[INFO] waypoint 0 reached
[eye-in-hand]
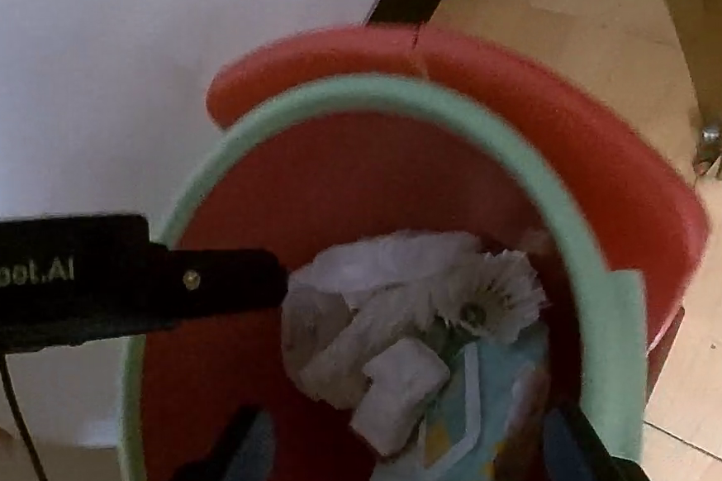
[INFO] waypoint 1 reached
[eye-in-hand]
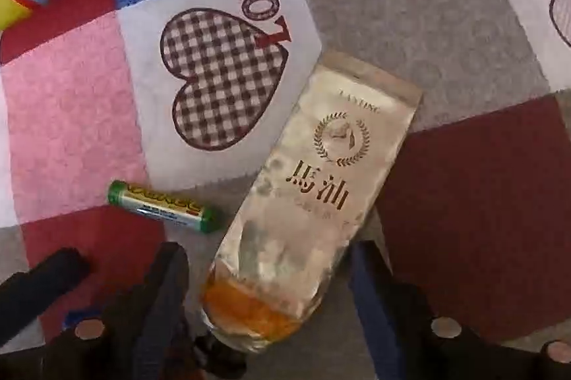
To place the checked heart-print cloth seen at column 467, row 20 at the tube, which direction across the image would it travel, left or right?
Left.
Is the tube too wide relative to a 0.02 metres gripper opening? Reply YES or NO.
YES.
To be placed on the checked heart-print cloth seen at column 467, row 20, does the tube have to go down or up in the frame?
Up.
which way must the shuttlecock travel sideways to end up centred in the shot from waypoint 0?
Left.
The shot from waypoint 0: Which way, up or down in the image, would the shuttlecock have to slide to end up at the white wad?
Down.
